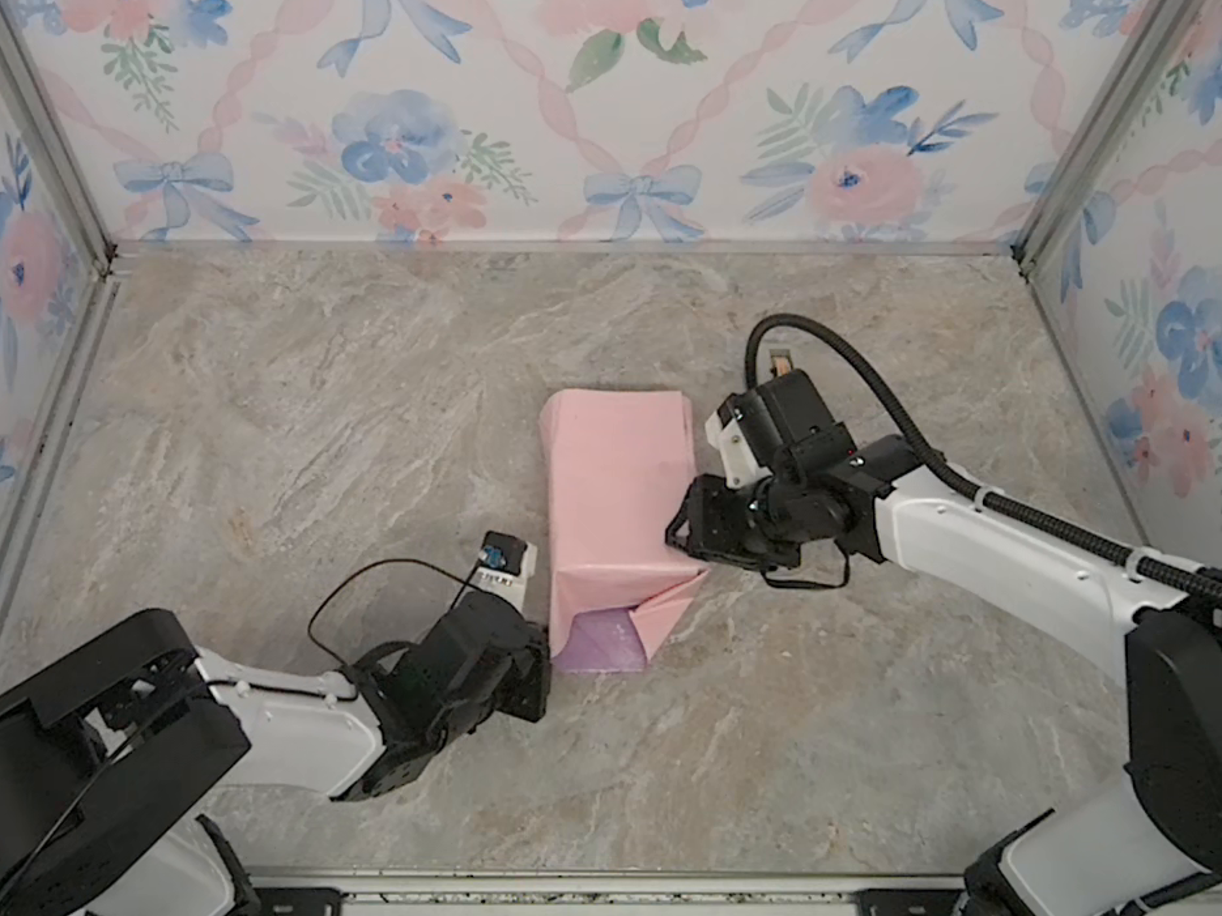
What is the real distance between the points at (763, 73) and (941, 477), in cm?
62.1
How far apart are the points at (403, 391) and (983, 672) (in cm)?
64.6
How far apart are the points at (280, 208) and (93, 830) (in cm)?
90.2
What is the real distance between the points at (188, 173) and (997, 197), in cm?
101.5
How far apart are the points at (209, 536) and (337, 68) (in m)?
0.53
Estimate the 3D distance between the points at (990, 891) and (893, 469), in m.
0.31
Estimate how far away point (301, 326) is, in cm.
117.3
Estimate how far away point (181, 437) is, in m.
1.06
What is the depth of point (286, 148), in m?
1.17
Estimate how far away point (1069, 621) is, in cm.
52.4
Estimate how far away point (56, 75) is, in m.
1.09
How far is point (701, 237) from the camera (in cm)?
128.9
